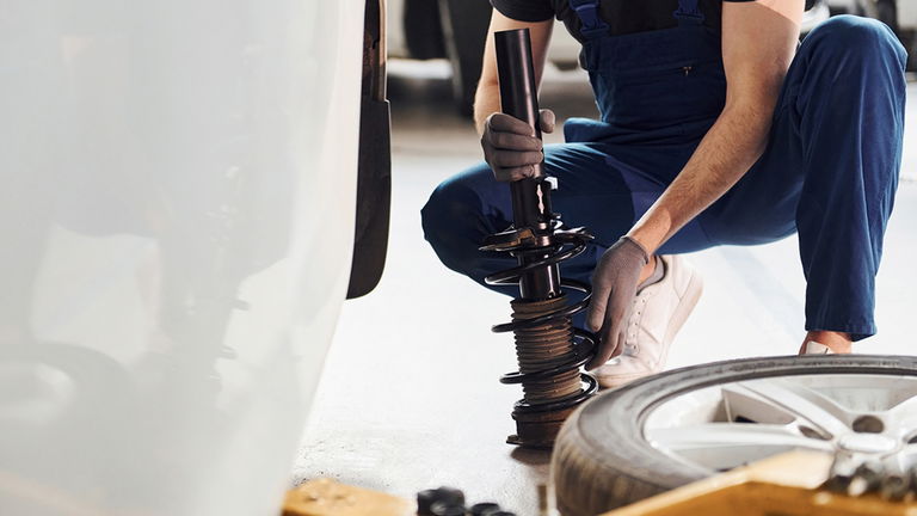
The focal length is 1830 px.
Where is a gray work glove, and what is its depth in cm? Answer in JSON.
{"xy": [614, 296], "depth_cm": 256.0}
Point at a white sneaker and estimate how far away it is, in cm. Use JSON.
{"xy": [654, 324], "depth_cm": 294.2}
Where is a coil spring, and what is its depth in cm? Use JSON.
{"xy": [580, 336], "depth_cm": 262.3}
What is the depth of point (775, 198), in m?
2.804
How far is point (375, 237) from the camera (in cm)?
233.0
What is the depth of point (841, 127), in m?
2.564
